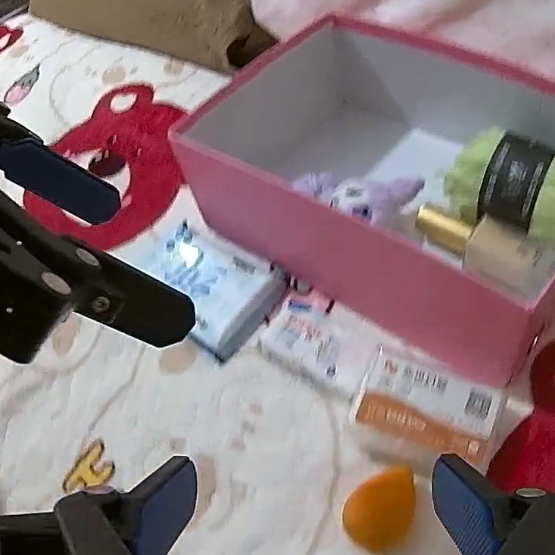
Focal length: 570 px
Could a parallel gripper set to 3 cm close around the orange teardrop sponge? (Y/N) N
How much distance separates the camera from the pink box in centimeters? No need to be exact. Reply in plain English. Roughly 52 cm from the viewpoint.
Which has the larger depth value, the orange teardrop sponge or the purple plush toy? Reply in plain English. I think the purple plush toy.
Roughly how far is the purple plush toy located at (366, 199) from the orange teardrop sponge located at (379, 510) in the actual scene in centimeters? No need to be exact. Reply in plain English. Best guess: 23 cm.
